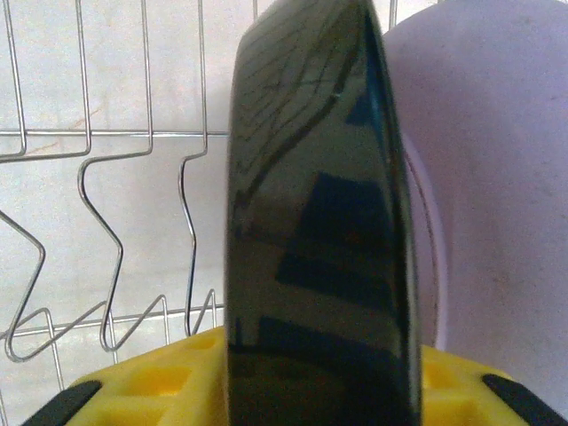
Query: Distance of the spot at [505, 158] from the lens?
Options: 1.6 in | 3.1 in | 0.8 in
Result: 3.1 in
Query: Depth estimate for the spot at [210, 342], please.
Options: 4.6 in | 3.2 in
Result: 3.2 in
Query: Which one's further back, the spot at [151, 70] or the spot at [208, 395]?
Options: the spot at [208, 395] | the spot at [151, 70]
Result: the spot at [151, 70]
